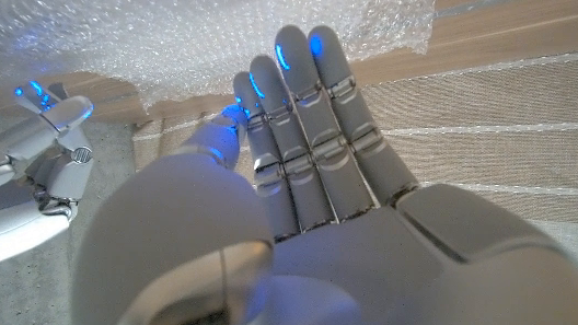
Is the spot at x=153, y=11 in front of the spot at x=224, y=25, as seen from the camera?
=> Yes.
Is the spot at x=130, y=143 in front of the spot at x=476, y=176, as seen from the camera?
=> No.
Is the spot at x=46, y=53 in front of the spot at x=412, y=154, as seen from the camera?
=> Yes.
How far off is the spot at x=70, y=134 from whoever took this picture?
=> Roughly 8.1 inches.
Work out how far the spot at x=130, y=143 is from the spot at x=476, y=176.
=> Roughly 42.0 inches.
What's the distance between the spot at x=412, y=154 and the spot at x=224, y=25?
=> Roughly 18.0 inches.
